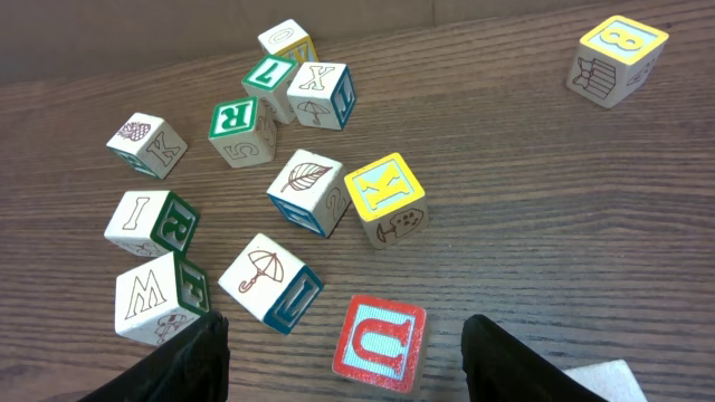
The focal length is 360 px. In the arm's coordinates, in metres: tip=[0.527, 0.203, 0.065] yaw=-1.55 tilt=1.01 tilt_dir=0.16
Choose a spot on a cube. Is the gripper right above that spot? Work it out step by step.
Cube: at (619, 49)
Where the gripper would land: (377, 357)
Offset right in the image ≈ 0.125 m
Offset up in the image ≈ 0.139 m
Image right, in the arm's axes = (cos(yaw), sin(yaw)) = (cos(-1.55), sin(-1.55)) = (0.021, -1.000)
Image up, in the arm's axes = (-sin(yaw), cos(yaw)) = (1.000, 0.021)
Move = offset right × image right + offset up × image up = 0.125 × (0.021, -1.000) + 0.139 × (1.000, 0.021) = (0.142, -0.122) m
New position = tip + move = (0.527, 0.203) + (0.142, -0.122) = (0.669, 0.081) m
Length of the move = √(0.142² + (-0.122)²) = 0.187 m
Lined up (within 0.02 m)? 0.187 ≥ 0.02, so no
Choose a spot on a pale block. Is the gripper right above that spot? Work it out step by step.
Pale block: at (308, 195)
Where the gripper would land: (377, 357)
Offset right in the image ≈ -0.031 m
Offset up in the image ≈ 0.074 m
Image right, in the arm's axes = (cos(yaw), sin(yaw)) = (cos(-1.55), sin(-1.55)) = (0.021, -1.000)
Image up, in the arm's axes = (-sin(yaw), cos(yaw)) = (1.000, 0.021)
Move = offset right × image right + offset up × image up = -0.031 × (0.021, -1.000) + 0.074 × (1.000, 0.021) = (0.073, 0.033) m
New position = tip + move = (0.527, 0.203) + (0.073, 0.033) = (0.600, 0.236) m
Length of the move = √(0.073² + 0.033²) = 0.080 m
Lined up (within 0.02 m)? 0.080 ≥ 0.02, so no
